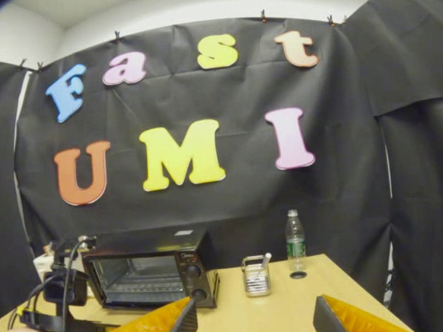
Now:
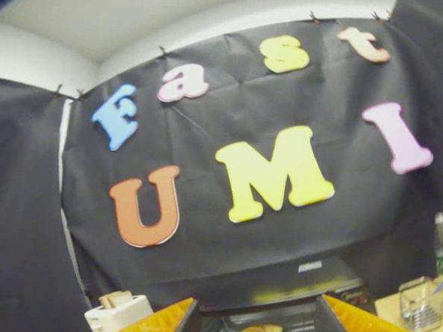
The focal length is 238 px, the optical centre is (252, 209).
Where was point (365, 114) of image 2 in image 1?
[267, 115]
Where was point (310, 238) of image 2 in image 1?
[201, 210]
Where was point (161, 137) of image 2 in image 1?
[100, 115]
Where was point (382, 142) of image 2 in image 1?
[274, 142]
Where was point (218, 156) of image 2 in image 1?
[141, 137]
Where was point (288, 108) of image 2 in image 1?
[205, 101]
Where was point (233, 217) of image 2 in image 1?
[146, 187]
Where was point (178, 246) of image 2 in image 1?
[103, 206]
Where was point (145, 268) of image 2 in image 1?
[77, 222]
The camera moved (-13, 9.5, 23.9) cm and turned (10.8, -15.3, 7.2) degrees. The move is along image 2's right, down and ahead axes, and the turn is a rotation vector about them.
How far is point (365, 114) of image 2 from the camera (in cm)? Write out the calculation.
Match in image 1: (267, 115)
Lens distortion: too large to triangulate
Depth ≈ 72.4 cm
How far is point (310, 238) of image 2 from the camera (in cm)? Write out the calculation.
Match in image 1: (201, 210)
Lens distortion: too large to triangulate
Depth ≈ 73.6 cm
